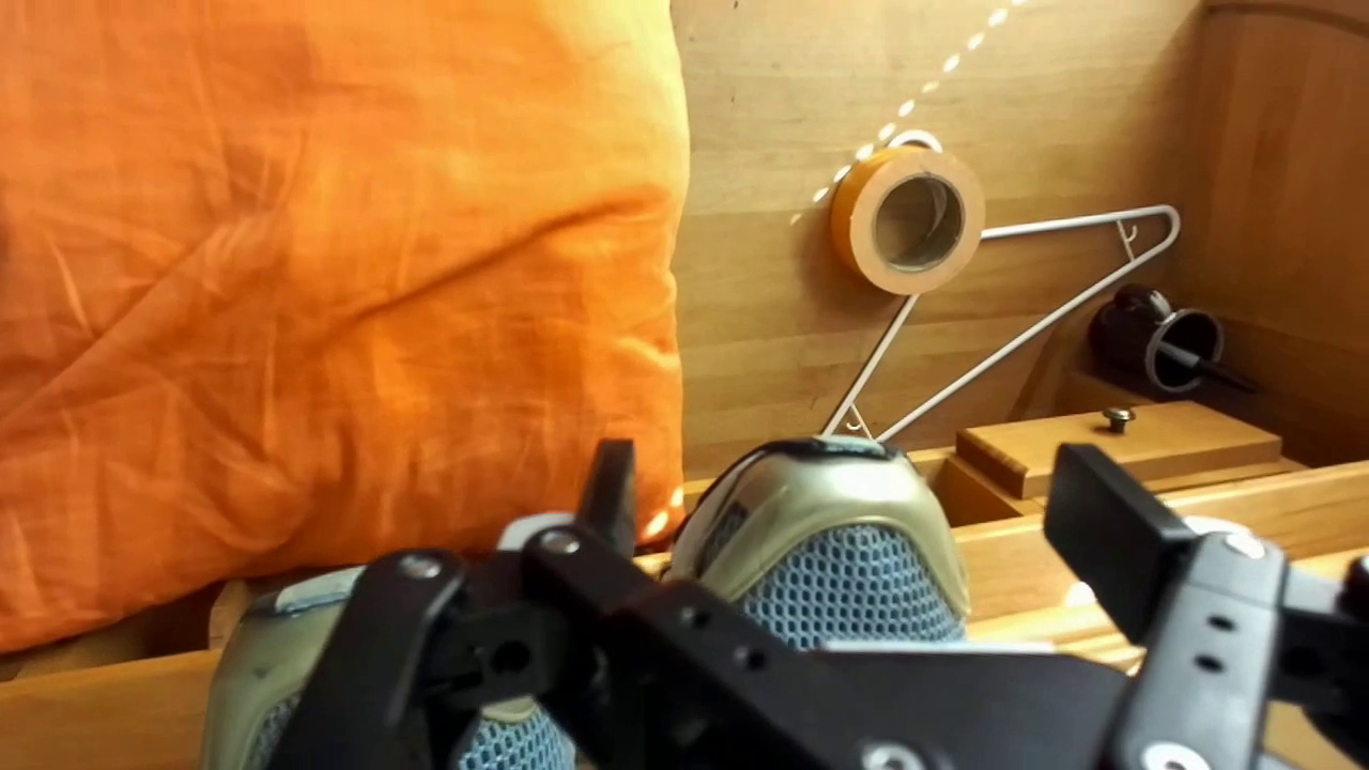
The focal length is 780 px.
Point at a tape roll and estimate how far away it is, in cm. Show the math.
Location: (910, 183)
Edges: (846, 175), (969, 258)
Size in pixels = sqrt((969 - 846)**2 + (258 - 175)**2) = 148 px
Real size ~ 12.7 cm
Depth = focal length * real size / size in pixels = 780 * 12.7 / 148 = 66.9 cm
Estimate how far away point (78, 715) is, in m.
0.275
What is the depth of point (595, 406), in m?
0.437
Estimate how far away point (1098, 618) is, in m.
0.327
